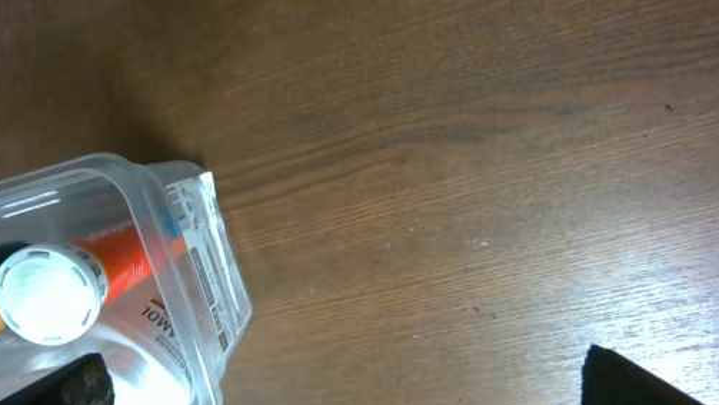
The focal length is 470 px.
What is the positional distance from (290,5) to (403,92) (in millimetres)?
80

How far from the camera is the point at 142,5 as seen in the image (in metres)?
0.27

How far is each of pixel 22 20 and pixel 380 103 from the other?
226 mm

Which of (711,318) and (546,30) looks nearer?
(546,30)

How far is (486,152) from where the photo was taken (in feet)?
0.88

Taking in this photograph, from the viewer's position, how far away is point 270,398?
0.31 m

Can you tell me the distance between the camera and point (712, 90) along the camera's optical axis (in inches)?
10.03

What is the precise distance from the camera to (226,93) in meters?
0.27

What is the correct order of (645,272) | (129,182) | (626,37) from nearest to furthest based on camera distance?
(129,182) < (626,37) < (645,272)

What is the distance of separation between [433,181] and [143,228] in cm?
16.0

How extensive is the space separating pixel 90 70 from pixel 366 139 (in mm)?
174

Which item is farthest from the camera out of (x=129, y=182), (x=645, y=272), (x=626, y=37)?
(x=645, y=272)

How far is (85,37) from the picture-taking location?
27.0cm

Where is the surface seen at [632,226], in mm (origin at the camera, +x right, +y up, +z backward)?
(153, -14, -270)

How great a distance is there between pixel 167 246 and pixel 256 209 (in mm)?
97

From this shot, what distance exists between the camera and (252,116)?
0.27m

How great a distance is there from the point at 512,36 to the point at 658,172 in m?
0.11

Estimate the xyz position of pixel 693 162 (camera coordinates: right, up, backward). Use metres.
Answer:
(0.181, 0.022, -0.262)

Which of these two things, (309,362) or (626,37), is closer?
(626,37)

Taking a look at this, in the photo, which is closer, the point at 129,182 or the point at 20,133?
the point at 129,182

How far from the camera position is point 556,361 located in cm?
28.8

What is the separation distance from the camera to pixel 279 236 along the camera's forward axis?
0.934 ft

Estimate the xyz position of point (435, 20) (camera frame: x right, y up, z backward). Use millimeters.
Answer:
(41, 99, -257)
